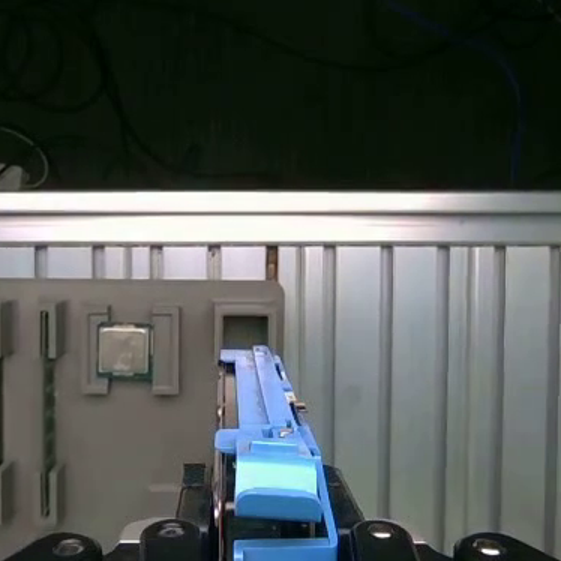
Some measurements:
Ignore everything else; how wide is the small square chip in millimetres? Answer in a sentence. The physical width of the small square chip comes out to 34 mm.
Which of the two, the disk or the small square chip, is further from the camera? Answer in a sentence. From the camera's viewpoint, the farther of the disk and the small square chip is the small square chip.
